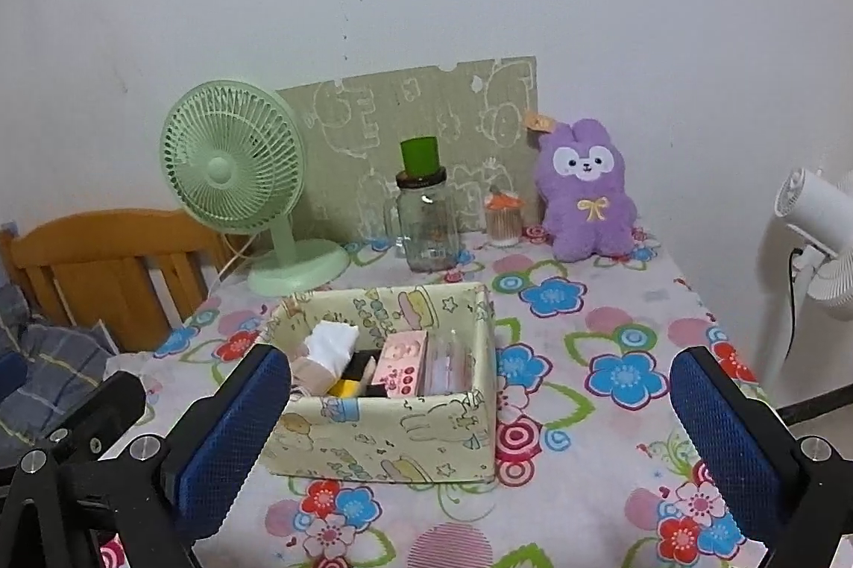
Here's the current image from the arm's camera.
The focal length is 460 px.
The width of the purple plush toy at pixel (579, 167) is 12.0 centimeters.
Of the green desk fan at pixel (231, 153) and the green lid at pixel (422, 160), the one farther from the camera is the green lid.
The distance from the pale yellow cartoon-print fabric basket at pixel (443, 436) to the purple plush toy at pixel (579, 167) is 45.9 centimeters.
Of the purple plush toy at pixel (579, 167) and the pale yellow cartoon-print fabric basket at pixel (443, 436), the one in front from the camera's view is the pale yellow cartoon-print fabric basket.
